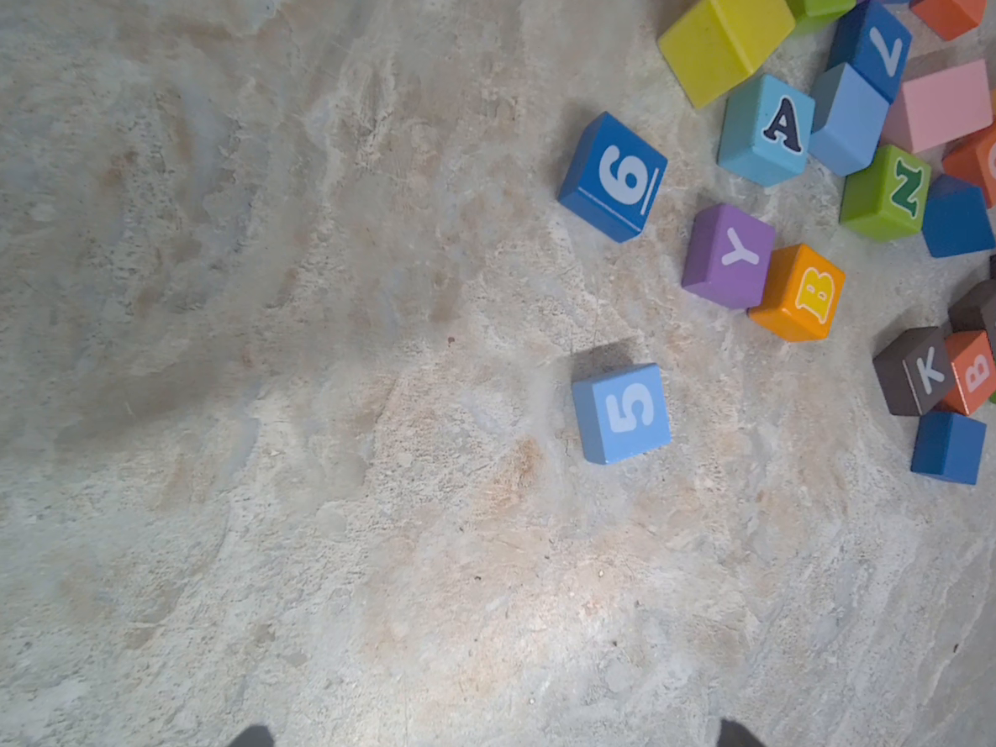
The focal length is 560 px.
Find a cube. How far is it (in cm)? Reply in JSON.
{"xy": [620, 408], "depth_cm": 20.3}
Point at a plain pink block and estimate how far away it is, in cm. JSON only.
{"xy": [940, 111], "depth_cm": 25.4}
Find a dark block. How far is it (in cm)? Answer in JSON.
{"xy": [985, 310], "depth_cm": 27.9}
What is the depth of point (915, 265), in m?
0.280
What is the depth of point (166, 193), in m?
0.159
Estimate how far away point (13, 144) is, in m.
0.146
